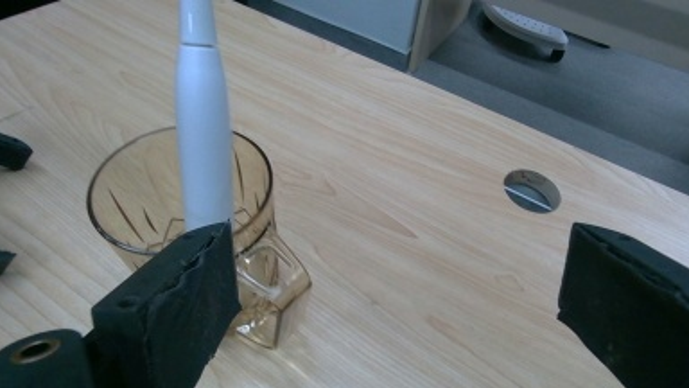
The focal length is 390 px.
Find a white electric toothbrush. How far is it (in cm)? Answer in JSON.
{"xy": [203, 126], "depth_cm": 17.2}
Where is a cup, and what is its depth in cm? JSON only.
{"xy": [135, 209], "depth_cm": 19.9}
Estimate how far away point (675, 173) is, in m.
1.28
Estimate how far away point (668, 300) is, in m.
0.07
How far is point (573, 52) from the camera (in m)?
1.70
